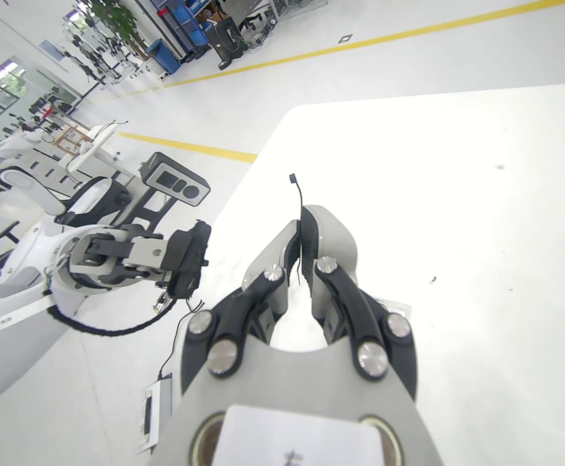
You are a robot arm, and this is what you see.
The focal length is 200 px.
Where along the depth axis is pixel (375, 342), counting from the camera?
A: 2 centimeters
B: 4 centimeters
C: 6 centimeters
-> C
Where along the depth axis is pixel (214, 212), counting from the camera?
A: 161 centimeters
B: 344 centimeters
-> A
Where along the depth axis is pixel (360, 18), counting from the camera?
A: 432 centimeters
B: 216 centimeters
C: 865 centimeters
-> B
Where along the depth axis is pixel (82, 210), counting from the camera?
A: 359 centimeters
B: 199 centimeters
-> B
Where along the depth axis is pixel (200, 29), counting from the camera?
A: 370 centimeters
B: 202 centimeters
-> A
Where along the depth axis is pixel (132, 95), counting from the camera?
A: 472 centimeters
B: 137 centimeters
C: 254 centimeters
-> A
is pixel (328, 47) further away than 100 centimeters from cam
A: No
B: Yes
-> B
